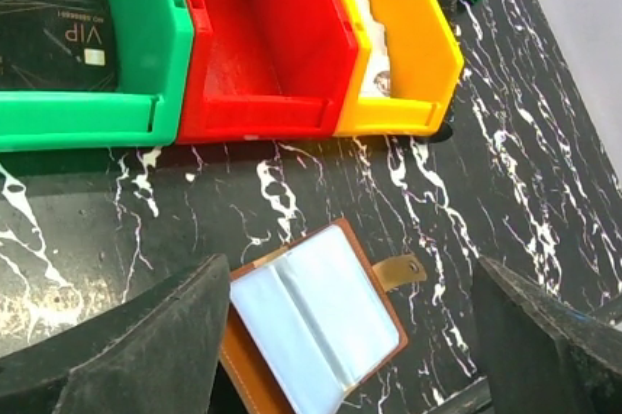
The distance from the camera to the brown card holder at (268, 407) is 295 millimetres.
In this image, the brown card holder at (268, 407) sits on the gripper's left.
